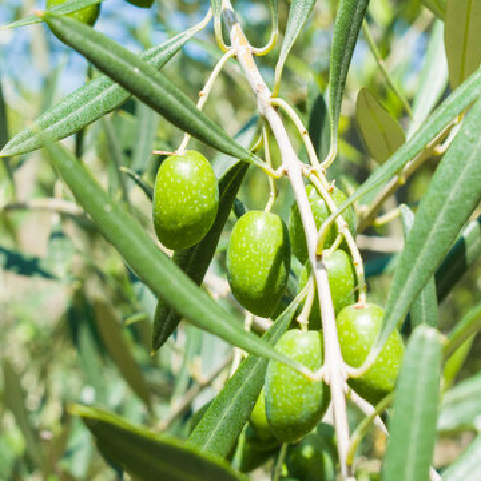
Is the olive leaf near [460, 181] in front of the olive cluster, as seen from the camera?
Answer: yes
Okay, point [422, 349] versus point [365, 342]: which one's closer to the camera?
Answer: point [422, 349]
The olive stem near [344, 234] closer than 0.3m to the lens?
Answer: yes
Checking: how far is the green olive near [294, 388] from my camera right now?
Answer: about 0.212m
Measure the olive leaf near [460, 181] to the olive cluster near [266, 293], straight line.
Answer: about 0.055m
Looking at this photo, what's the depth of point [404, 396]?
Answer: about 0.177m
